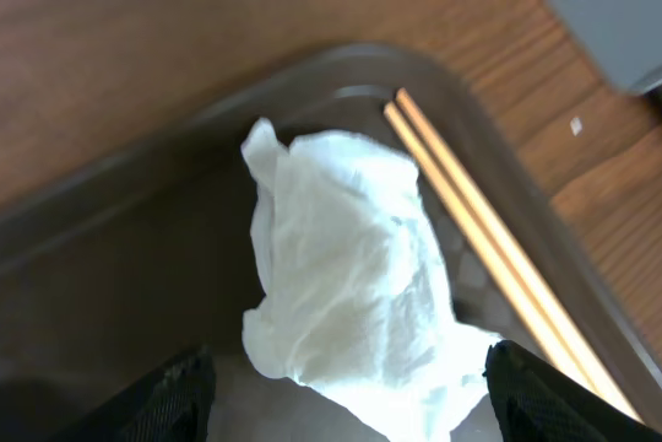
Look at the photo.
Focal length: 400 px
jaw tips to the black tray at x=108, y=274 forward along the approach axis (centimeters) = 5
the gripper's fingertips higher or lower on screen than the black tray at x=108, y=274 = lower
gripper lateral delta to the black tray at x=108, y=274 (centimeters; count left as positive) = +9
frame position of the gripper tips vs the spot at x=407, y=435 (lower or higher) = higher
